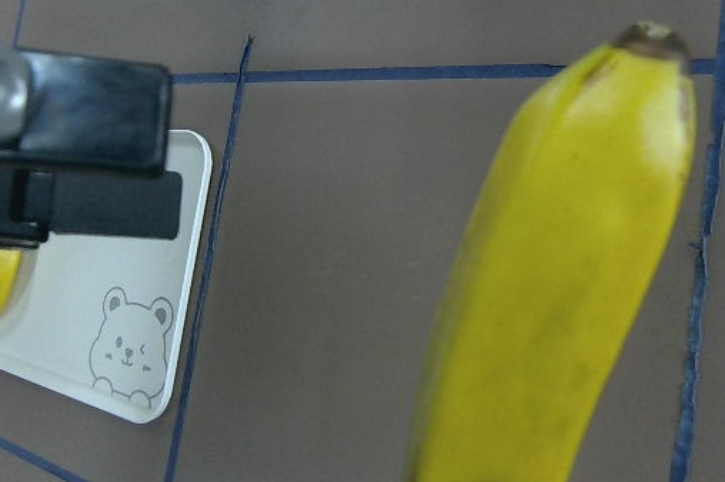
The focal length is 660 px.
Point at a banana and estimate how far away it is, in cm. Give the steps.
Pixel: (568, 227)
Endpoints: (458, 254), (632, 322)
Apparent size = √((632 - 458)² + (322 - 254)²) = 187 px
Actual size ≈ 3.1 cm
Distance = focal length · actual size / apparent size = 660 · 3.1 / 187 = 10.9 cm
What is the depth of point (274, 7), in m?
0.598
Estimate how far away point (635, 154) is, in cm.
10.1
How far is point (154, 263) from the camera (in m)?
0.620
